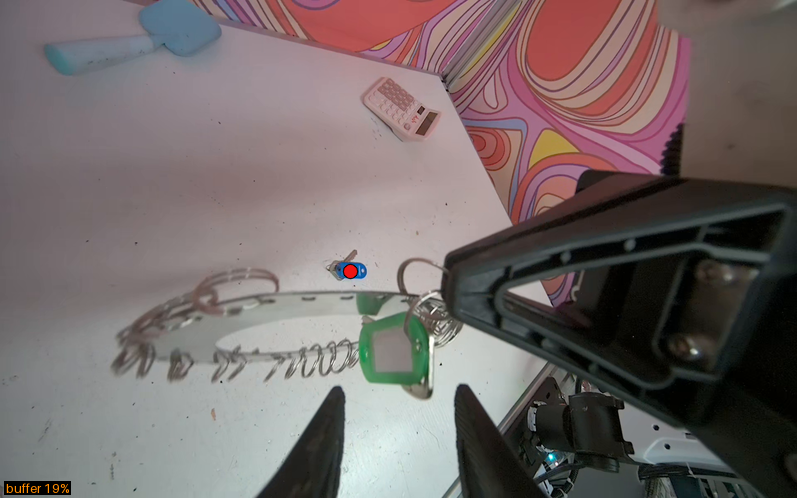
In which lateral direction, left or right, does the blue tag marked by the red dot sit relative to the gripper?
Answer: My answer: left.
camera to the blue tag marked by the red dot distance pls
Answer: It's 39.1 cm away.
